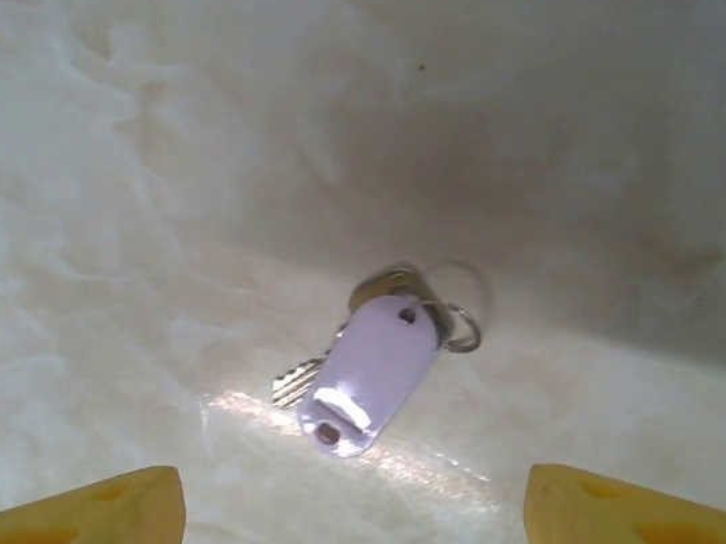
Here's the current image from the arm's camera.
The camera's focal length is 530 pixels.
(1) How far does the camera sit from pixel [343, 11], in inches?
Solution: Somewhere near 4.8 in.
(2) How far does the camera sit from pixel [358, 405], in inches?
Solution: Somewhere near 5.2 in.
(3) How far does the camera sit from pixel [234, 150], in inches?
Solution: Somewhere near 5.3 in.
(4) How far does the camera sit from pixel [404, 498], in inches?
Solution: Somewhere near 5.6 in.
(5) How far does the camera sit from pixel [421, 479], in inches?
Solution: Somewhere near 5.5 in.
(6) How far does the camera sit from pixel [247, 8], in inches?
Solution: Somewhere near 5.0 in.
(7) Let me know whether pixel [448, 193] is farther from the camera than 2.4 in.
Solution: Yes.
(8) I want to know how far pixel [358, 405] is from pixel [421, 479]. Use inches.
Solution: Best guess: 1.1 in.
